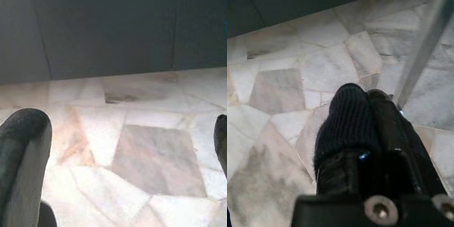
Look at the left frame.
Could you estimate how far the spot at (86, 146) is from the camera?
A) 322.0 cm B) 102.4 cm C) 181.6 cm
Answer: B)
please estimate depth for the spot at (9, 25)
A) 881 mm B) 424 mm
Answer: A)
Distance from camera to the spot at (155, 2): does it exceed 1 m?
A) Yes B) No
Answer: B)
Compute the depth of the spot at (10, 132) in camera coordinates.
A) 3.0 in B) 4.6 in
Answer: A)
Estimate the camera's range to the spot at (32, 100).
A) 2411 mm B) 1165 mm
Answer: B)
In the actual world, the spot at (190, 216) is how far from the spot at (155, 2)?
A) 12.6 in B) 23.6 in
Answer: B)
